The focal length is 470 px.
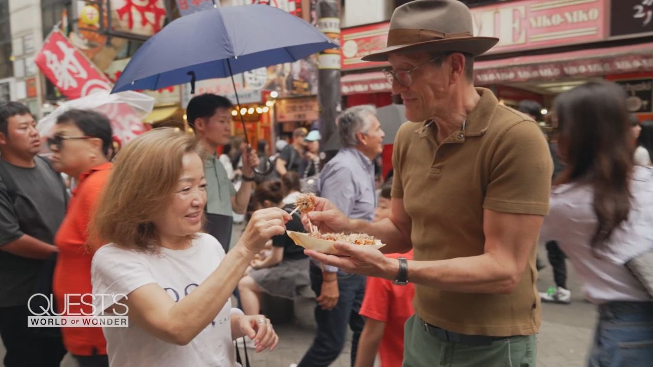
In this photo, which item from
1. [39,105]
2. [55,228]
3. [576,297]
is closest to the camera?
[55,228]

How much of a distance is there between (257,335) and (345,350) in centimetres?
326

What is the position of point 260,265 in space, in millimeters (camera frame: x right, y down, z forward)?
(-734, 916, 5305)

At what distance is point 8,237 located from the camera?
3.22m

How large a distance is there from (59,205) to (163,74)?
1485mm

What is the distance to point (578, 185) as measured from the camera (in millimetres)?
2309

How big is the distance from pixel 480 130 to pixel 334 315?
2316 millimetres

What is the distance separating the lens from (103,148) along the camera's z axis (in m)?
3.13

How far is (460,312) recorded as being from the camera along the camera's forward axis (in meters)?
1.97

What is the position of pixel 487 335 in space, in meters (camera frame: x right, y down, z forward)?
(0.65, 0.61, 1.91)

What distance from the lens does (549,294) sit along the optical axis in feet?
20.6

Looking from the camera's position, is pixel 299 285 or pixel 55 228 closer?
pixel 55 228

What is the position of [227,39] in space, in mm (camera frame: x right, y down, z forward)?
(-705, -1024, 3369)

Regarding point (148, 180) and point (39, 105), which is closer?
point (148, 180)

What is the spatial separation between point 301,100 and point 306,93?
2.95ft

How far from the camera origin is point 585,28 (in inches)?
375

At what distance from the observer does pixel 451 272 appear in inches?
69.0

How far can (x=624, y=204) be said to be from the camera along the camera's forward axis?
2162 millimetres

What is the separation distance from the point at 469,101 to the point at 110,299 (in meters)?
1.63

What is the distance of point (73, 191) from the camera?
2.85 m

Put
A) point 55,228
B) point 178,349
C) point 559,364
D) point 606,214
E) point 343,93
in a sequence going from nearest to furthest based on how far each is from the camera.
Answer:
point 178,349 → point 606,214 → point 55,228 → point 559,364 → point 343,93

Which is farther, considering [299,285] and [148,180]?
[299,285]

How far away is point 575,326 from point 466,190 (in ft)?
14.7
